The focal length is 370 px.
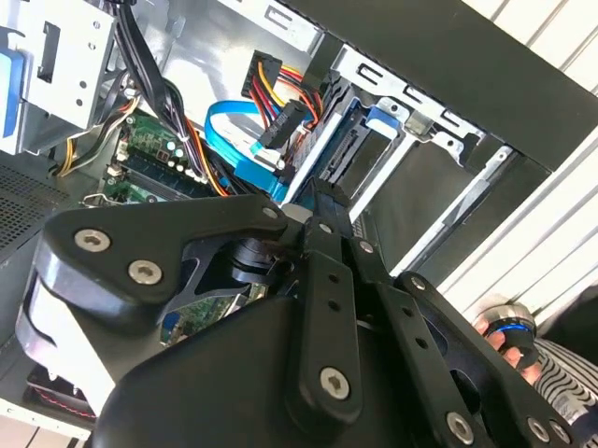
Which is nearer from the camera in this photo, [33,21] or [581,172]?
[33,21]

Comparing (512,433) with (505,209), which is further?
(505,209)

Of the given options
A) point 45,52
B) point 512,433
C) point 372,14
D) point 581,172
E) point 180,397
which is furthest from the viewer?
point 581,172

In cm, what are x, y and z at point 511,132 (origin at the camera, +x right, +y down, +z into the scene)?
(10.1, -4.2, 17.3)

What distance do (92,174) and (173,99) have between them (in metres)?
0.170

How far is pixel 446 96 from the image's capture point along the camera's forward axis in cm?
16.7

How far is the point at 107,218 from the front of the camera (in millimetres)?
81

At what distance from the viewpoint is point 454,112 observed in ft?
0.567

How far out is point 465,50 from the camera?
15.7 cm

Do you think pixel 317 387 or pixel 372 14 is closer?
pixel 317 387

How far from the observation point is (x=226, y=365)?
0.067 meters

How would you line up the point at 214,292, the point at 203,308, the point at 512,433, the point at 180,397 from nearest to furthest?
1. the point at 180,397
2. the point at 512,433
3. the point at 214,292
4. the point at 203,308

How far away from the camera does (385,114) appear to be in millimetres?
190

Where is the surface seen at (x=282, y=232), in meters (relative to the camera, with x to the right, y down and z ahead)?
(-0.005, 0.004, 0.119)

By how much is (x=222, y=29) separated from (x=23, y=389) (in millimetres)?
370

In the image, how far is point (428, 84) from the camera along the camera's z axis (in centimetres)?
16.5

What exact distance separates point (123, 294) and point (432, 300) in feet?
0.290

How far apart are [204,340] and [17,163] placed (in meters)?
0.384

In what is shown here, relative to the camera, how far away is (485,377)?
0.318 feet

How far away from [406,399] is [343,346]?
1.8cm

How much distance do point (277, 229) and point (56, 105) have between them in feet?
0.504

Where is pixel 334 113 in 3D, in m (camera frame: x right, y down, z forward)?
(0.020, -0.058, 0.201)

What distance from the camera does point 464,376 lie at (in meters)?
0.103
